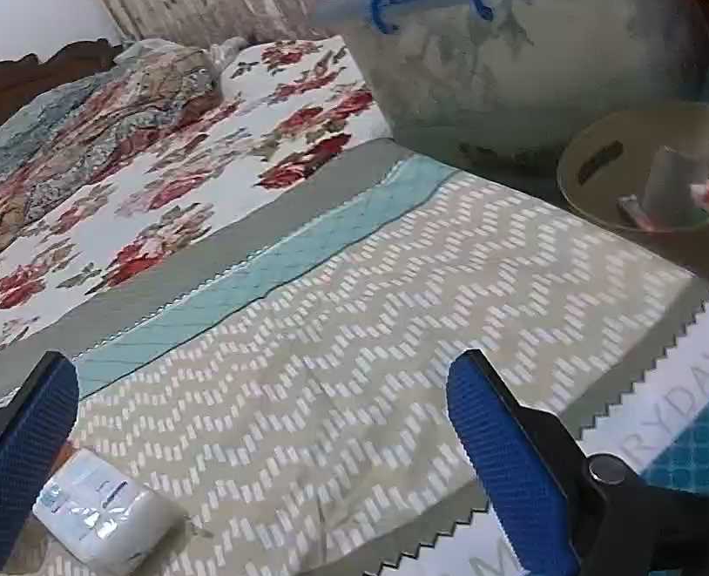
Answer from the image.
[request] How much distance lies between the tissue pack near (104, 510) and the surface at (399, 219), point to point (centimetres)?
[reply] Approx. 35.7 cm
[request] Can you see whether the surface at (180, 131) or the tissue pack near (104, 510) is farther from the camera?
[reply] The surface at (180, 131)
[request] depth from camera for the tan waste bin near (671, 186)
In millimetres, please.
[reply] Approx. 463 mm
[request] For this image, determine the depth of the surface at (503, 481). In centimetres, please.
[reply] Approx. 9.4 cm
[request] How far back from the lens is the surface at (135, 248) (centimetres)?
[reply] Approx. 89.3 cm
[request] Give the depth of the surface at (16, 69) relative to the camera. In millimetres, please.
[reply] Approx. 1941 mm
